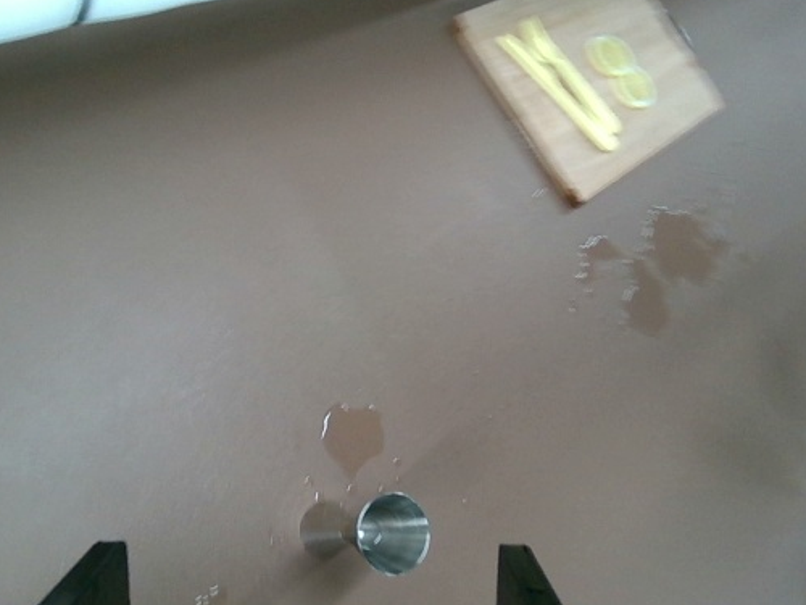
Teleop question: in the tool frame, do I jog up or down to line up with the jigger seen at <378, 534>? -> In the gripper's frame, the vertical direction toward the jigger seen at <378, 534> is down.
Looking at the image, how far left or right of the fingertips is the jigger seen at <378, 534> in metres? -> The left/right displacement of the jigger seen at <378, 534> relative to the tool tip is 0.024 metres to the right.
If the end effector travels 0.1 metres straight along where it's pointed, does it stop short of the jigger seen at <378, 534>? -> yes
